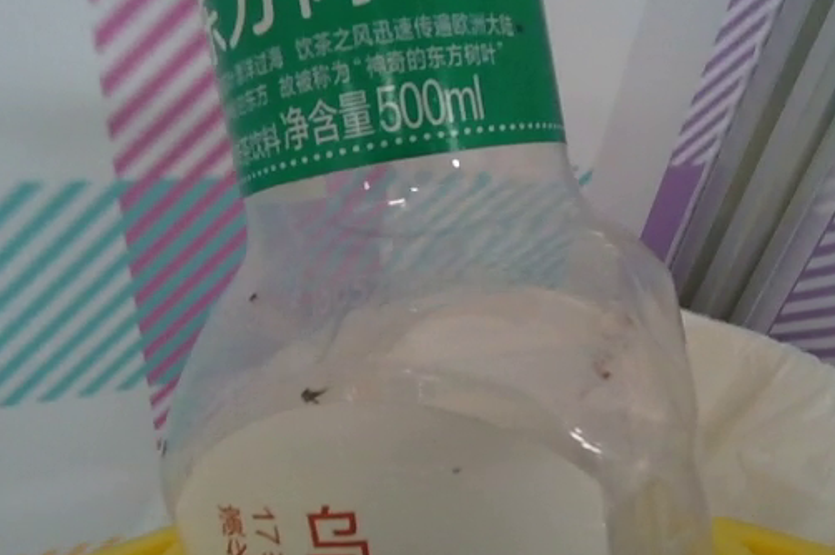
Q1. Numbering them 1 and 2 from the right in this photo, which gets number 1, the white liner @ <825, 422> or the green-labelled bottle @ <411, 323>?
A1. the white liner

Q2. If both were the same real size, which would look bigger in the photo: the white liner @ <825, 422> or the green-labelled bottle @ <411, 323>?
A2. the green-labelled bottle

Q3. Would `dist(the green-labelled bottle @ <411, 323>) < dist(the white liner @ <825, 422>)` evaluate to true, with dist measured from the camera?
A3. yes

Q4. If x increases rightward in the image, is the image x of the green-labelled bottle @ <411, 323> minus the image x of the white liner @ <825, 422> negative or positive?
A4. negative

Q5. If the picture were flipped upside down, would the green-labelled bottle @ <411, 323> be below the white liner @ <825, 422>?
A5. yes

